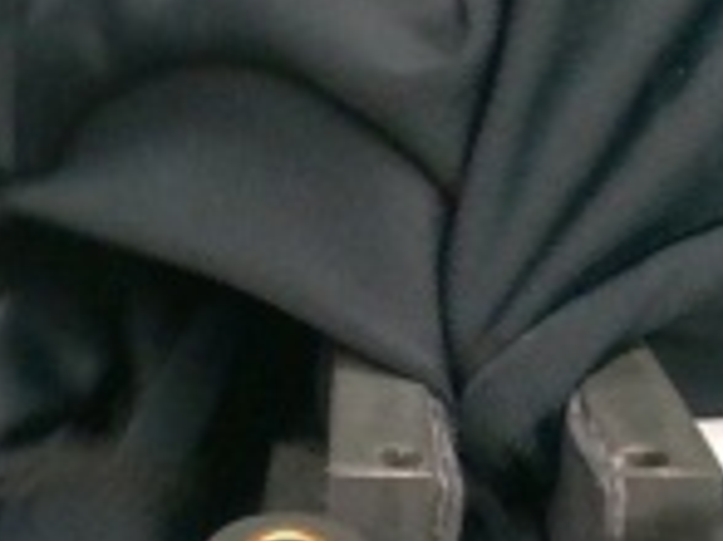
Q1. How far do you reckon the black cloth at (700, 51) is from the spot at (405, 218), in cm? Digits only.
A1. 3.4

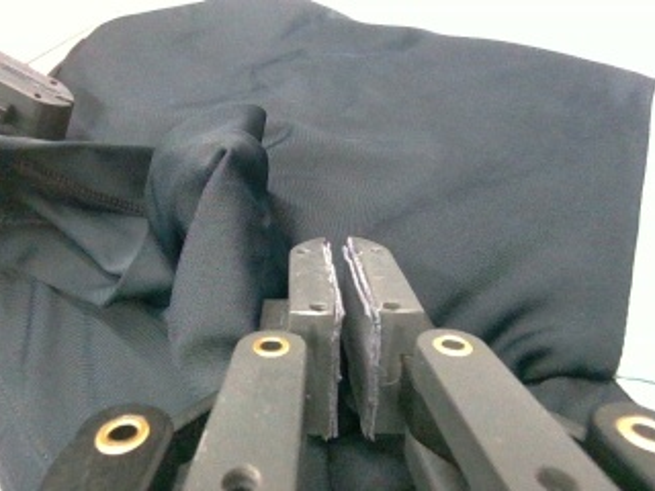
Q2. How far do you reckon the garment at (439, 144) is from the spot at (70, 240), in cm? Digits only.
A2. 14.9

